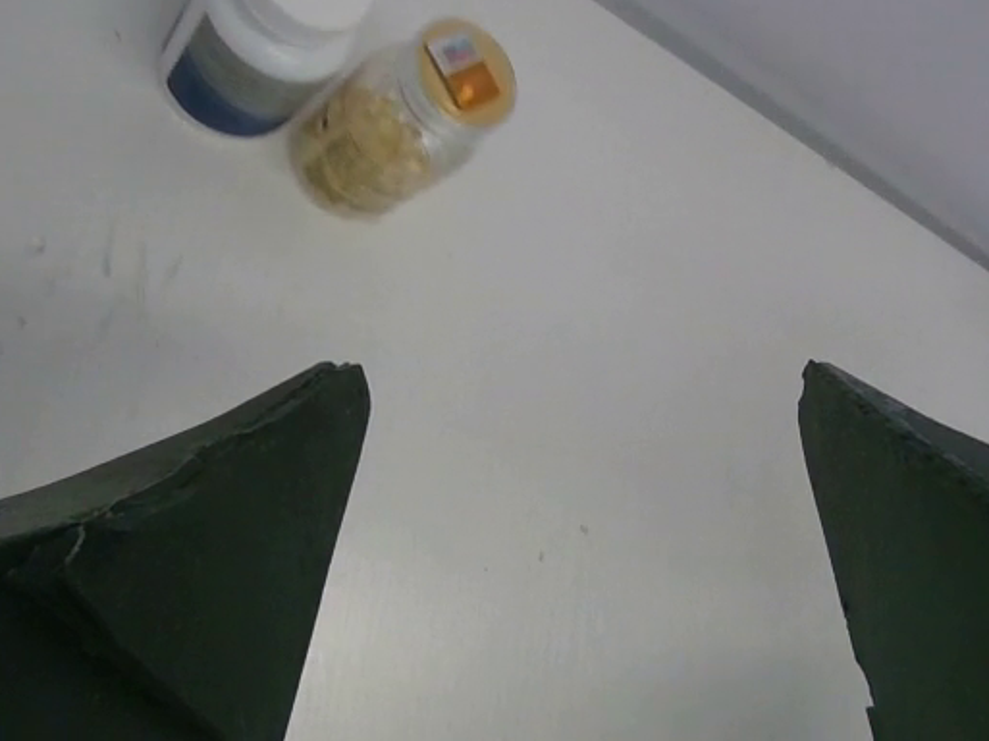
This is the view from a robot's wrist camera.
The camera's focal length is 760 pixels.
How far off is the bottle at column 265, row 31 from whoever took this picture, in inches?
approx. 9.2 in
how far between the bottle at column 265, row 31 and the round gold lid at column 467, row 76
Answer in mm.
approx. 63 mm
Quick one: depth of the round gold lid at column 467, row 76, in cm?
approx. 24.2 cm
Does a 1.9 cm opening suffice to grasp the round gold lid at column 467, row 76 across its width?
no
